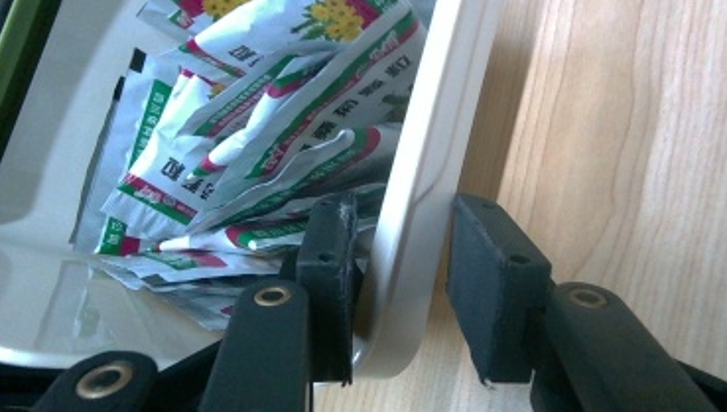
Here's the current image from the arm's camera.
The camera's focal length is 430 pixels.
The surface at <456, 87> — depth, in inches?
It's 3.6 in away.

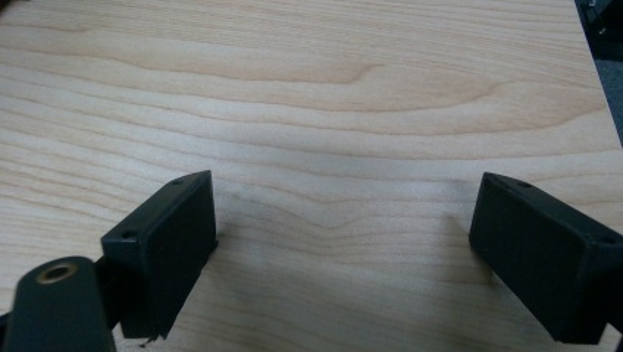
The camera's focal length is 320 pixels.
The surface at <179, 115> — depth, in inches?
It's 4.9 in away.

